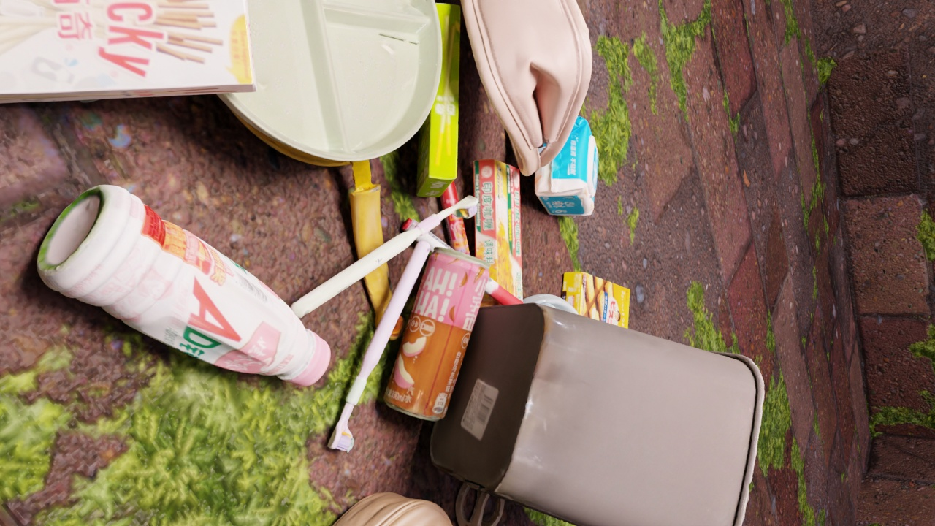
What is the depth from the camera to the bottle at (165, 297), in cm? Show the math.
Edge pixels: (52, 223), (329, 361)
True span parallel to the image plane ≈ 20.3 cm
Span in pixels = sqrt((329 - 52)^2 + (361 - 223)^2) = 309 px
Focal length ≈ 670 px
Depth = focal length * true span / span in pixels = 670 * 20.3 / 309 = 44.0 cm
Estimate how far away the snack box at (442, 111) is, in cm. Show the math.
Edge pixels: (443, 3), (436, 197)
True span parallel to the image plane ≈ 17.7 cm
Span in pixels = sqrt((443 - 436)^2 + (197 - 3)^2) = 194 px
Depth = focal length * true span / span in pixels = 670 * 17.7 / 194 = 61.1 cm
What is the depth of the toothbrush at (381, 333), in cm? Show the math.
Edge pixels: (421, 240), (337, 450)
True span parallel to the image plane ≈ 19.1 cm
Span in pixels = sqrt((421 - 337)^2 + (450 - 240)^2) = 226 px
Depth = focal length * true span / span in pixels = 670 * 19.1 / 226 = 56.6 cm
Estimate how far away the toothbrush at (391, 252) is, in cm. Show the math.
Edge pixels: (292, 310), (478, 199)
True span parallel to the image plane ≈ 17.8 cm
Span in pixels = sqrt((478 - 292)^2 + (310 - 199)^2) = 217 px
Depth = focal length * true span / span in pixels = 670 * 17.8 / 217 = 55.0 cm
